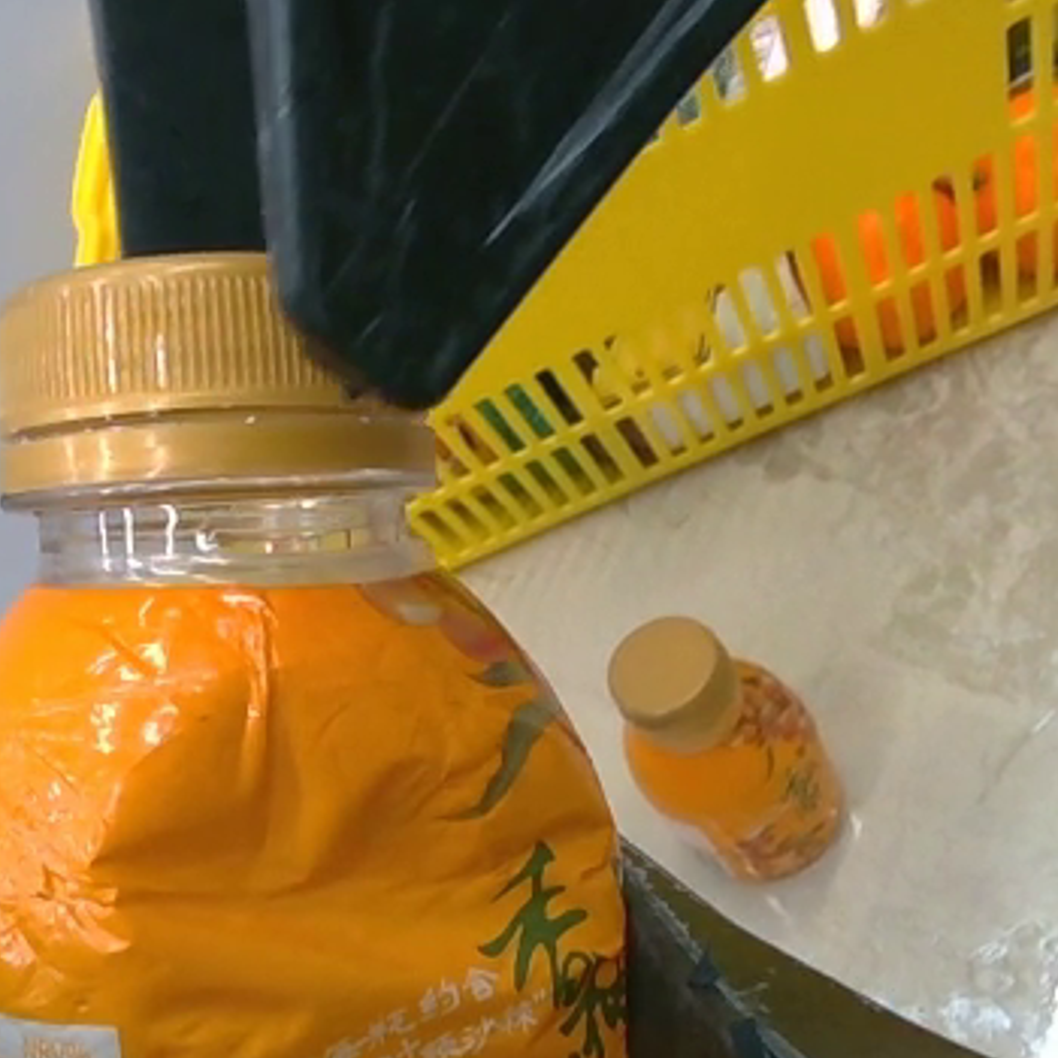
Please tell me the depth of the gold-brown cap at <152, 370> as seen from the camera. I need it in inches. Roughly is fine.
Close to 4 in.
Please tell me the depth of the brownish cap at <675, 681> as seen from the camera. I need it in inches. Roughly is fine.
Close to 15 in.
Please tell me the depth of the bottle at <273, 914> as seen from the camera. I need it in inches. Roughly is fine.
Close to 4 in.
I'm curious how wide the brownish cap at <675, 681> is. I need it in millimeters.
The brownish cap at <675, 681>: about 44 mm.
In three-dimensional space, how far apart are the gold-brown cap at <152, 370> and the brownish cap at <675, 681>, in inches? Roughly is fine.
That's roughly 12 in.
